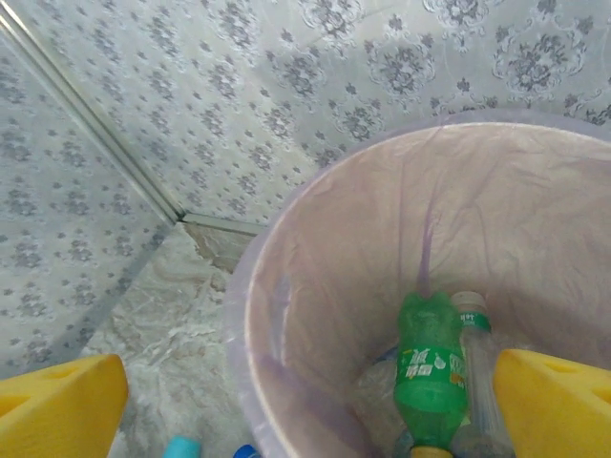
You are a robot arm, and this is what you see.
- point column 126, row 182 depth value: 74cm
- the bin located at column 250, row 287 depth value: 24cm
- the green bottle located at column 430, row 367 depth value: 31cm
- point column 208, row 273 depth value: 68cm
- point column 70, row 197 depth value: 65cm
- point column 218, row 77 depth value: 47cm
